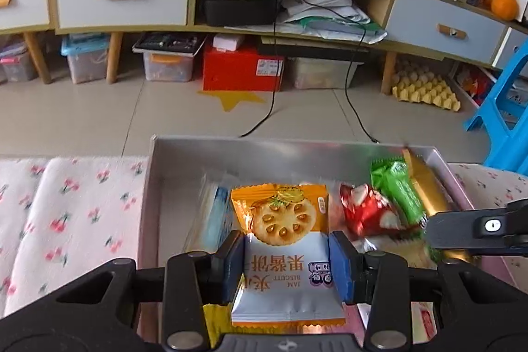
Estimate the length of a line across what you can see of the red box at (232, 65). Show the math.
True size ≈ 22.2 cm
Opposite edges: (204, 65), (283, 67)
Apparent size = √((283 − 204)² + (67 − 65)²) = 79 px
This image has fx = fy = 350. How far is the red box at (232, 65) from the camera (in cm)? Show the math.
Distance from the camera = focal length × true size ÷ apparent size = 350 × 22.2 ÷ 79 = 98.4 cm
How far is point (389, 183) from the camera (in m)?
0.273
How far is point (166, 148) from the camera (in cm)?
23.8
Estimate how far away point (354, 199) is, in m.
0.254
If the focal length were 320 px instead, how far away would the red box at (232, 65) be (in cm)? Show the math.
Distance from the camera = focal length × true size ÷ apparent size = 320 × 22.2 ÷ 79 = 89.9 cm
